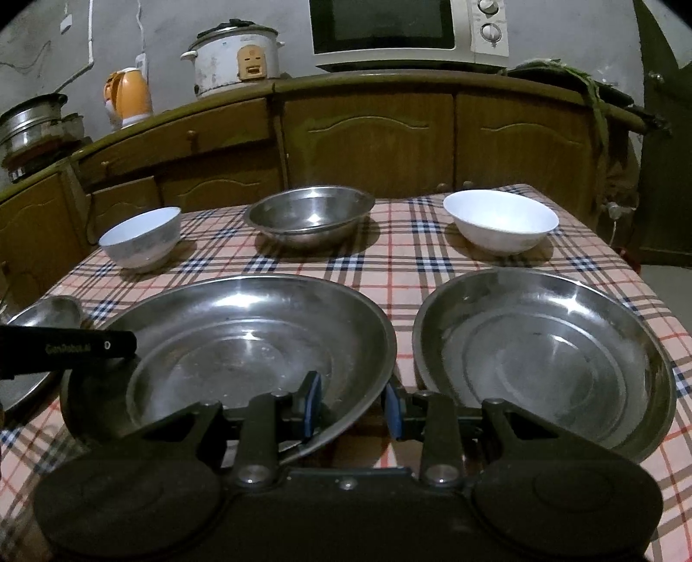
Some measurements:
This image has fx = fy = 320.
The range from the camera to pixel <220, 182> is 719 millimeters.
The range from the camera to pixel <257, 170> is 695 millimeters.
The range from the camera to pixel <212, 116> is 599 millimeters.
The range from the camera to pixel <486, 248> is 347 millimeters.
The range from the camera to pixel <528, 363> is 211 millimeters.
The range from the camera to pixel <472, 304> is 254 millimeters.
The distance from the camera to pixel <552, 371> is 201 millimeters.
The direct distance between pixel <257, 170> and pixel <212, 116> works out to 179 millimeters.
